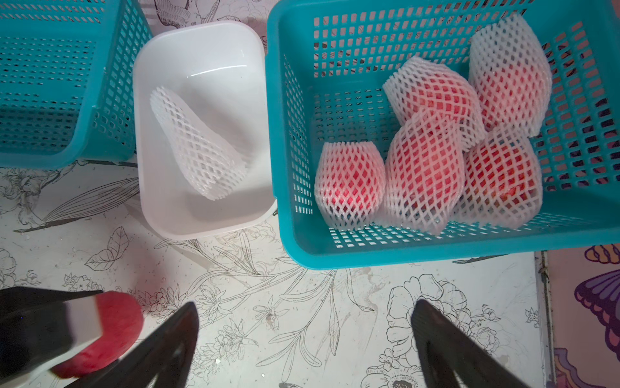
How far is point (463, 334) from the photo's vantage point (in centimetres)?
7.3

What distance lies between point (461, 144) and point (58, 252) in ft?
1.782

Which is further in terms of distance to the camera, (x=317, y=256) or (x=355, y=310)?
(x=355, y=310)

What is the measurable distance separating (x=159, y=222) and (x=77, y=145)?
0.101 m

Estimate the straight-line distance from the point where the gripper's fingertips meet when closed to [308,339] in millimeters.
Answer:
221

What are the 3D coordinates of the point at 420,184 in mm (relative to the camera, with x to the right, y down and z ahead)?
(118, -6, 221)

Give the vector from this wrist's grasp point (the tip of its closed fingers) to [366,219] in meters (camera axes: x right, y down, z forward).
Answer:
(0.066, -0.022, 0.142)

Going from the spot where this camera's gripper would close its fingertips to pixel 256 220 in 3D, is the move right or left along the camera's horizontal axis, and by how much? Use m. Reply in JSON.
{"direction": "left", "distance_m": 0.052}

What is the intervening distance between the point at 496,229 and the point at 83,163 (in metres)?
0.530

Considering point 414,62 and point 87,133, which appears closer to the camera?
point 87,133

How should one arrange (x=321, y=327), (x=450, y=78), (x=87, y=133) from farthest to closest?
1. (x=321, y=327)
2. (x=450, y=78)
3. (x=87, y=133)

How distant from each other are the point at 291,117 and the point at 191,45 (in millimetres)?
176

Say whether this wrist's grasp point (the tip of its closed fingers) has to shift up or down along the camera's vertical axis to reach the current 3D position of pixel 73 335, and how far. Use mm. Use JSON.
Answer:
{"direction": "down", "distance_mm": 39}

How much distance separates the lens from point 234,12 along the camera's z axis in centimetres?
35.1

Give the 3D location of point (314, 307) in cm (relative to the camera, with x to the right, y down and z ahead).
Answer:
(1.3, 14.1, 28.2)

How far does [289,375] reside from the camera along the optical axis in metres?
0.271

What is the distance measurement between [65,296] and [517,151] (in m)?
0.423

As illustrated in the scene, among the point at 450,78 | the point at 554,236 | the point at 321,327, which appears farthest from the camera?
the point at 321,327

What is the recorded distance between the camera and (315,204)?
300 mm

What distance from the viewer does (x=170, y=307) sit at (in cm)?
28.7

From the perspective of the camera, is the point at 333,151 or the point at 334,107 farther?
the point at 334,107

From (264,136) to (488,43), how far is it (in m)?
0.298

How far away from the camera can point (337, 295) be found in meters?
0.284

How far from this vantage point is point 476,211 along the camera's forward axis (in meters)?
0.236

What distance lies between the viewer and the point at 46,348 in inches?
5.10

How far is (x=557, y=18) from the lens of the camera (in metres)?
0.248

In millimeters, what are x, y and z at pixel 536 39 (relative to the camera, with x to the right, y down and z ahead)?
(259, -157, 243)
